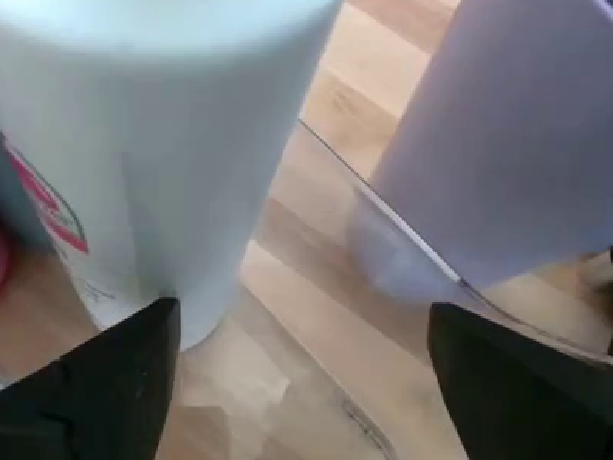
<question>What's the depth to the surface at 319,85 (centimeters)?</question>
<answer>22.7 centimeters</answer>
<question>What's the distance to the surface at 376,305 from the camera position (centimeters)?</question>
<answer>19.3 centimeters</answer>
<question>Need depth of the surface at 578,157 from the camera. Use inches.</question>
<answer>4.0 inches</answer>
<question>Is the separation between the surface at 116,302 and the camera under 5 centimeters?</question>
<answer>No</answer>
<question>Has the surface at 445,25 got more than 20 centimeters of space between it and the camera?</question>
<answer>Yes</answer>
